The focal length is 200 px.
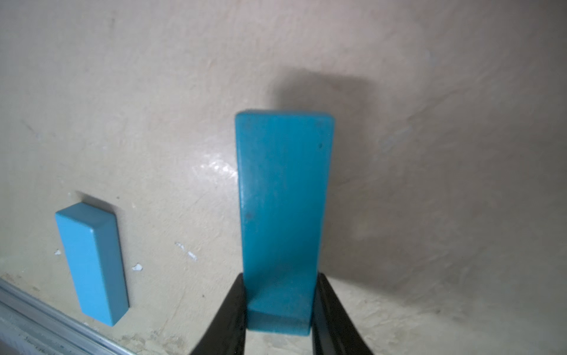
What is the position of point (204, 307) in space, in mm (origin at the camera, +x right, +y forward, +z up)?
(-52, 136, -83)

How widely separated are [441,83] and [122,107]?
13.7cm

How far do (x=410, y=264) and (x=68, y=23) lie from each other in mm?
188

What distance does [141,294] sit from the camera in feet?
0.494

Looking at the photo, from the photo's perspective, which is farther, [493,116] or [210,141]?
[210,141]

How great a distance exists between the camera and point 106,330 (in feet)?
0.604

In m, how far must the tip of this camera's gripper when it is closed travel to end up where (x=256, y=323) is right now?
0.017

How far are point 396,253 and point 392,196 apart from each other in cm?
2.6

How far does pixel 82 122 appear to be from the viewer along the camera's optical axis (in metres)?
0.109

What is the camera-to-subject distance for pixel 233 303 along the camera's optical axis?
7.5 centimetres

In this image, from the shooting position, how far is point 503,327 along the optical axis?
0.289 feet

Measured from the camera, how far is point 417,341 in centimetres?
10.2

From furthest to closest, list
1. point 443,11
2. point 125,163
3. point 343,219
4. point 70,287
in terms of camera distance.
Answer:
point 70,287 → point 125,163 → point 343,219 → point 443,11

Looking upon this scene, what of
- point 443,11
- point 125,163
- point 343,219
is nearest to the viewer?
point 443,11

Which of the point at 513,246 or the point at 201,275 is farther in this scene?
the point at 201,275

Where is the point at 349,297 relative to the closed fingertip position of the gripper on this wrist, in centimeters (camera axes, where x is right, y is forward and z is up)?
(3.6, 0.8, -0.8)

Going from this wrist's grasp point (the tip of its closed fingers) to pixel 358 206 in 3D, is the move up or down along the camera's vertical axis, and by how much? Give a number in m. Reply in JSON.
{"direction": "up", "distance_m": 0.039}

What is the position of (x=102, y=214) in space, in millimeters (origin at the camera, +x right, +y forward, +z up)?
(-112, 126, -22)

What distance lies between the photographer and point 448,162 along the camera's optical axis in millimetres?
73

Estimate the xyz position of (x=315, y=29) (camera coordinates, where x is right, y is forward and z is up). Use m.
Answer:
(0.012, 0.069, 0.048)

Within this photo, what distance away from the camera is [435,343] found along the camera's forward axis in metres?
0.100

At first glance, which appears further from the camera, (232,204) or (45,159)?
(45,159)

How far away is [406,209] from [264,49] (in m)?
0.081

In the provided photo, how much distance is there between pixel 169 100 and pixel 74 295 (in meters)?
0.206

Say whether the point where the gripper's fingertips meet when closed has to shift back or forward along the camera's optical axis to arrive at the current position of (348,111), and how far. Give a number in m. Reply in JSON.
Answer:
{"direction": "back", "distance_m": 0.020}

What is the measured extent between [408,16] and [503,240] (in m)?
0.085

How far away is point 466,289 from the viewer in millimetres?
87
